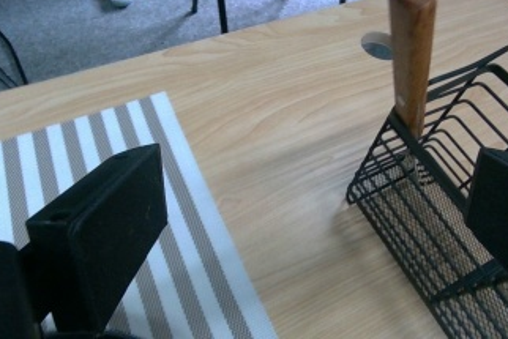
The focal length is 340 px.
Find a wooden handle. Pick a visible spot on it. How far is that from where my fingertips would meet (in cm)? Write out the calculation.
Where the fingertips would meet: pixel (315, 169), depth: about 11.2 cm
Wooden handle: pixel (412, 3), depth: about 10.8 cm
Ahead = object depth - fingertip depth = 10.8 - 11.2 = -0.4 cm
Right of the fingertips: about 3.1 cm
Down from the fingertips: about -5.3 cm
Straight-line distance = sqrt(ahead^2 + right^2 + down^2) = sqrt((-0.4)^2 + 3.1^2 + (-5.3)^2) = 6.2 cm
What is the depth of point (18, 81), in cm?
106.5
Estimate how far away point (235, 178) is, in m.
0.29
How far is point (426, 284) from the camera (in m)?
0.25
